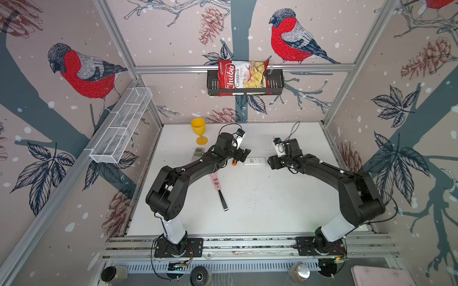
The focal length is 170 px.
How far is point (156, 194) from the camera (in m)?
0.493
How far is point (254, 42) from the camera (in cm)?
88.7
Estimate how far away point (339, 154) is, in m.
1.120
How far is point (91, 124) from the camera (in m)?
0.702
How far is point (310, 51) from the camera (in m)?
0.911
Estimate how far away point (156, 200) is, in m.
0.485
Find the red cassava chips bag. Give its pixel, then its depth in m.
(232, 73), 0.884 m
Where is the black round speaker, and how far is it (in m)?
(199, 275), 0.590 m
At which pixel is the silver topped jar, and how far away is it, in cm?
(299, 272), 60.1 cm
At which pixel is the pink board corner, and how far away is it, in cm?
(363, 275), 66.2 cm
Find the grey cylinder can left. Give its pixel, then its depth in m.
(114, 273), 0.614 m
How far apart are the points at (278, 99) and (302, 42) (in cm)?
35.8
